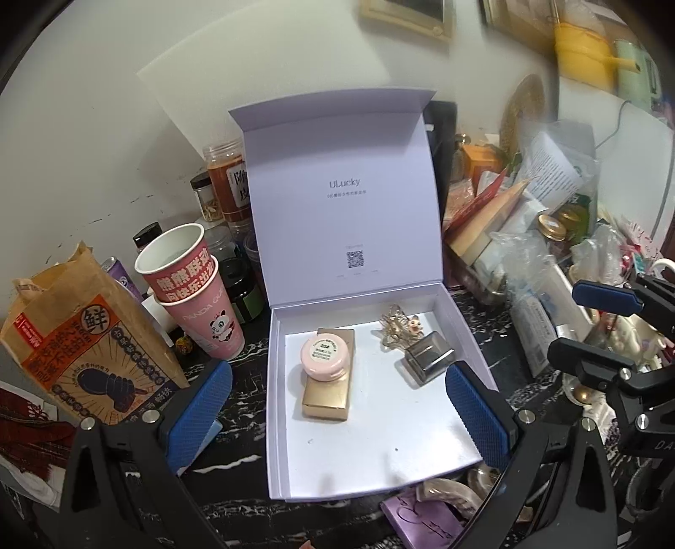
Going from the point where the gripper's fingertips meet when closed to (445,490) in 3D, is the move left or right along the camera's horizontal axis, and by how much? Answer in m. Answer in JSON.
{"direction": "right", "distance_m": 0.092}

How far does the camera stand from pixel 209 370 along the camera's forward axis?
93 mm

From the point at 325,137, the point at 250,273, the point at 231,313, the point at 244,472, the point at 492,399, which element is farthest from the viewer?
the point at 250,273

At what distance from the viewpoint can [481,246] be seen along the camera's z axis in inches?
13.17

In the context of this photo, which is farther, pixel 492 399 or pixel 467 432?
pixel 467 432

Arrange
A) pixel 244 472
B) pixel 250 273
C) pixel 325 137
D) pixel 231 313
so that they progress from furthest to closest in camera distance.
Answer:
pixel 250 273, pixel 231 313, pixel 325 137, pixel 244 472

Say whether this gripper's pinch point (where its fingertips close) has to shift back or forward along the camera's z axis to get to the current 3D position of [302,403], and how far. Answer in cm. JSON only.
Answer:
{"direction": "forward", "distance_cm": 10.8}

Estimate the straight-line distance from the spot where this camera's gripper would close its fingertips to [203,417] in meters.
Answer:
0.073

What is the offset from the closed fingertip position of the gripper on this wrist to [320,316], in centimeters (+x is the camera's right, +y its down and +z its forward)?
(-2.0, 0.4, 20.3)

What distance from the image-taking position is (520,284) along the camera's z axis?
0.279m

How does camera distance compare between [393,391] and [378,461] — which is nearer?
[378,461]

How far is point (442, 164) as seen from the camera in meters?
0.277

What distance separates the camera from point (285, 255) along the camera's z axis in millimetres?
300

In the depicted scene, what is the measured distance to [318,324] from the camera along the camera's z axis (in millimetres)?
344

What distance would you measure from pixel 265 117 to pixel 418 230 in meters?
0.225

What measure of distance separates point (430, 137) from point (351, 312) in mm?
251

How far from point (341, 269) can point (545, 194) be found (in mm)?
380

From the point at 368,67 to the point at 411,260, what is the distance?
1.117 ft

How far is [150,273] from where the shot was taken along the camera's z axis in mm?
200

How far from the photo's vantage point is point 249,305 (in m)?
0.361

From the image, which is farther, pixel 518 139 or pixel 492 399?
pixel 518 139

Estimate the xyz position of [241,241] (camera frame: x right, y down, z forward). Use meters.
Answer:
(-0.146, -0.069, 0.378)

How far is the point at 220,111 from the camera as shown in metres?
0.281

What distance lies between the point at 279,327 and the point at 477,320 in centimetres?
28.1

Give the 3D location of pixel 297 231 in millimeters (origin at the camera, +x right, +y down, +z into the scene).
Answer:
(-45, -63, 293)

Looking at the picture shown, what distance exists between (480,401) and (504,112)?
0.529m

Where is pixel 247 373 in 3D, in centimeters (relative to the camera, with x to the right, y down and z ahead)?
(-11.8, 11.6, 31.5)
